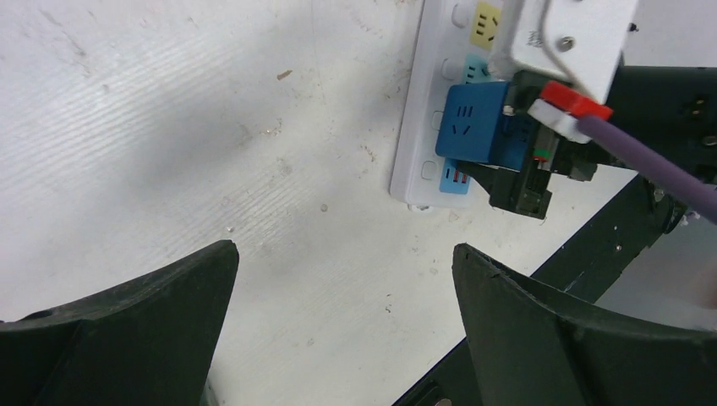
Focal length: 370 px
I need to know which of the spot at pixel (428, 323) and the spot at pixel (483, 257) is farther from the camera. -> The spot at pixel (428, 323).
What's the depth to the spot at pixel (535, 345)? -> 0.080 m.
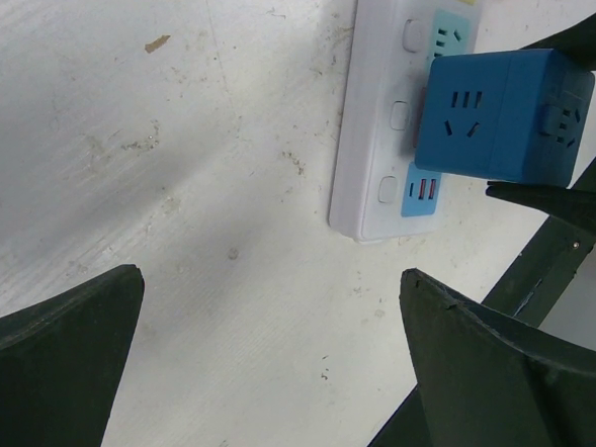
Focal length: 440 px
I need to know which of the spot at pixel (139, 27) and the spot at pixel (280, 389) is farther from the camera. -> The spot at pixel (280, 389).
What's the depth to the spot at pixel (250, 92)? -> 0.218 m.
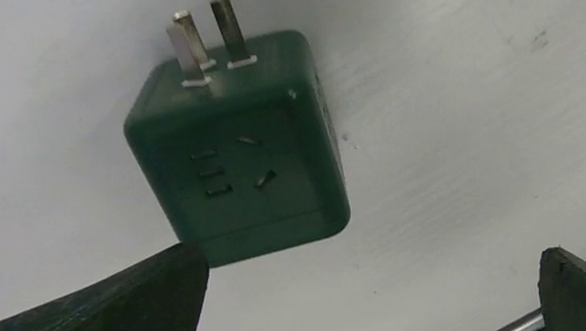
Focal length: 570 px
I need to know which of the spot at pixel (450, 309) and the spot at pixel (224, 105) is farther from the camera. -> The spot at pixel (450, 309).
What's the depth to the spot at pixel (43, 30)? -> 0.215 m.
